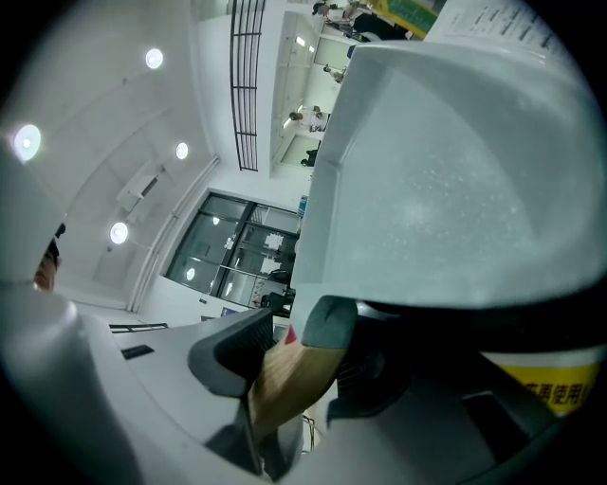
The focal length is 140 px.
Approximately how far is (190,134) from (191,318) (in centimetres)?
534.2

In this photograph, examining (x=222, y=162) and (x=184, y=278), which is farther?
(x=222, y=162)

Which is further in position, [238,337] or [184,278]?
[184,278]

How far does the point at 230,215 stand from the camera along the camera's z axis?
4451 mm

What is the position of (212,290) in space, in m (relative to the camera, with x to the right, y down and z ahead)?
(-2.421, 1.356, 3.421)

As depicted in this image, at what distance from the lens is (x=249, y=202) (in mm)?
4700

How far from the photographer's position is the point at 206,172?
171.73 inches

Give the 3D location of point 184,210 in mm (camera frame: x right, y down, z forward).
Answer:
(-3820, -977, 3845)

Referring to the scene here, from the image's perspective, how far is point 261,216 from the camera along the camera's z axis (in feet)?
15.203

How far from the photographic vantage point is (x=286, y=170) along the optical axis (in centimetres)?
512.8

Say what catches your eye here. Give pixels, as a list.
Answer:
- handle [284, 376]
- pan [456, 170]

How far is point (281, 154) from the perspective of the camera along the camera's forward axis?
5059 mm

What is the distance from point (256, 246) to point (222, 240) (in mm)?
1105

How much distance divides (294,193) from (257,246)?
85.29 inches

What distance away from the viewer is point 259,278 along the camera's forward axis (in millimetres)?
3773

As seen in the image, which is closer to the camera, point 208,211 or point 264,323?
point 264,323

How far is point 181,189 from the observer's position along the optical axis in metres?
3.762

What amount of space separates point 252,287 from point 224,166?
4672 millimetres
